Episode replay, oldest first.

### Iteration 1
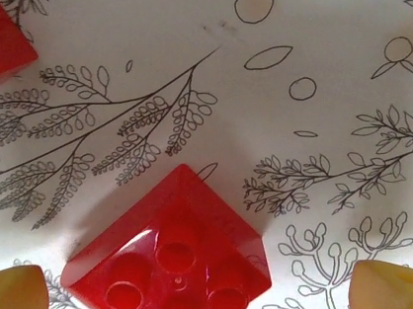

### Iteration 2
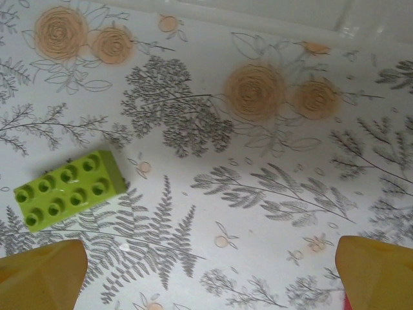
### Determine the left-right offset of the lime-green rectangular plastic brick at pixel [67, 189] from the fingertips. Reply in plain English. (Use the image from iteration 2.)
Taken left-right from the claw, the lime-green rectangular plastic brick at pixel [67, 189] is located 3.6 inches left.

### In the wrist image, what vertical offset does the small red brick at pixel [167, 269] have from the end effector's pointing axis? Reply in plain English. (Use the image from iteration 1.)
Relative to where the jaws point in the wrist view, the small red brick at pixel [167, 269] is 0.4 inches up.

